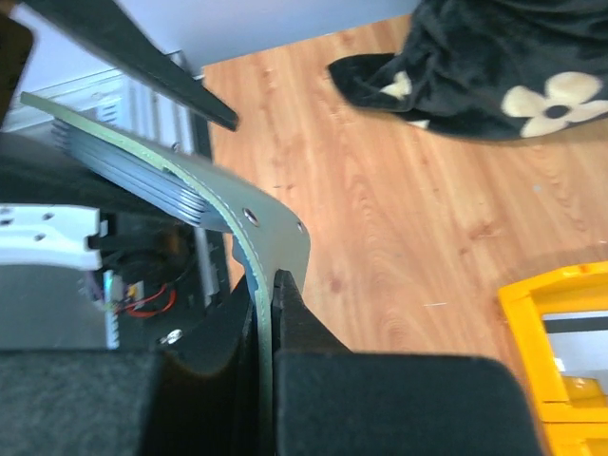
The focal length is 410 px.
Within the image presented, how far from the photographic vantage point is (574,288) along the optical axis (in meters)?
0.404

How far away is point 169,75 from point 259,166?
1.269 feet

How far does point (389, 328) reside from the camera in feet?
1.402

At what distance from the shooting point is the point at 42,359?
3.2 cm

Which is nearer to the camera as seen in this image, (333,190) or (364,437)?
(364,437)

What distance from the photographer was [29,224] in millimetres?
313

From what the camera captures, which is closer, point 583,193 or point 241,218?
point 241,218

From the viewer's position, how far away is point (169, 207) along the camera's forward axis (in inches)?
4.97

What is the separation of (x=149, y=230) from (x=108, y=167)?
9.44 inches

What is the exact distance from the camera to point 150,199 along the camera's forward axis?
0.415 feet

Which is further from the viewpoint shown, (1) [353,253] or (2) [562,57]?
(1) [353,253]

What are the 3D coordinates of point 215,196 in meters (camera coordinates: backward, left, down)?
(-0.118, 0.026, -0.009)

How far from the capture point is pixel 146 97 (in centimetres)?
56.1

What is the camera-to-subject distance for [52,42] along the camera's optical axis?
1.704ft

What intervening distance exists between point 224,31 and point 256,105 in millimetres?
126

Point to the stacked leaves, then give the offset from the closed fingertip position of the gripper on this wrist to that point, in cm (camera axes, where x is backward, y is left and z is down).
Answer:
(125,171), offset (2.5, 4.3, -3.6)

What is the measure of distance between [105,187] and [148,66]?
3.9cm

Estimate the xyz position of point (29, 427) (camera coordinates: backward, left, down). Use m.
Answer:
(-0.029, 0.020, 0.015)
